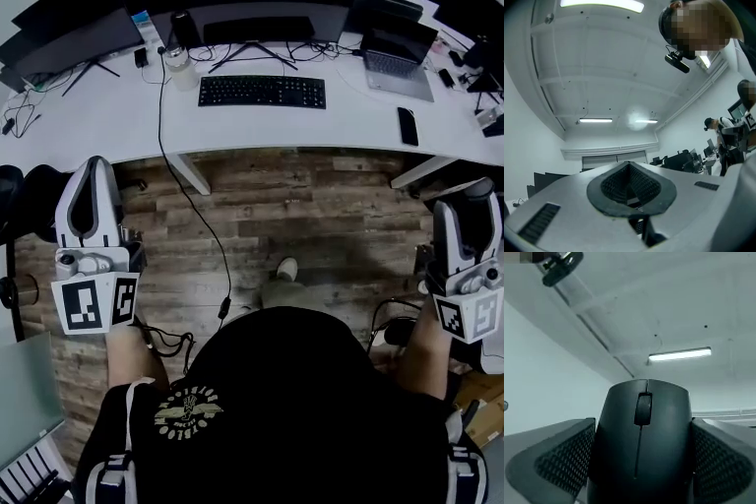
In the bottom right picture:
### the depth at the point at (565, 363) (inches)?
111.6 in.

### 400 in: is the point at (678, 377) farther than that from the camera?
No.

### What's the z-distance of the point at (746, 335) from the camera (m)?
2.508 m.

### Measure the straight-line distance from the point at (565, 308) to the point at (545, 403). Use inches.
72.3 in.

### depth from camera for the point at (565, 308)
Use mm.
2864 mm.

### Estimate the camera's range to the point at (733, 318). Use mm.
2417 mm.

